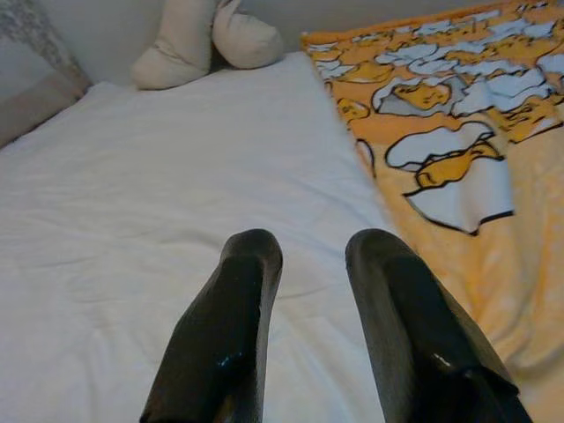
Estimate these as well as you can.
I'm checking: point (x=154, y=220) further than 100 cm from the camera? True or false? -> false
